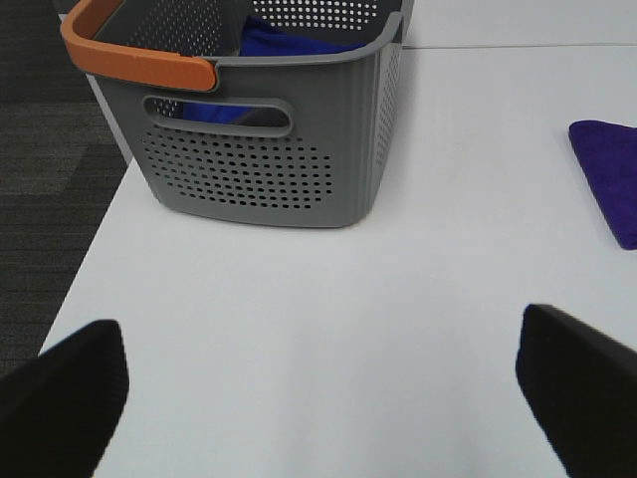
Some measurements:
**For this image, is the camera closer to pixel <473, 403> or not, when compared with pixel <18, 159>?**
yes

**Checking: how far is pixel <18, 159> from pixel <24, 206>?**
~0.8 ft

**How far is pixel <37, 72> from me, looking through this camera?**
~6.8 ft

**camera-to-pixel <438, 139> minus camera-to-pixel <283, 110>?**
~0.6 ft

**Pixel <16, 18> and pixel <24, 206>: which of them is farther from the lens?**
pixel <16, 18>

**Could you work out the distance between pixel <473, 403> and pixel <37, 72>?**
~7.4 ft

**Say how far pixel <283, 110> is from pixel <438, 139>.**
~0.8 ft

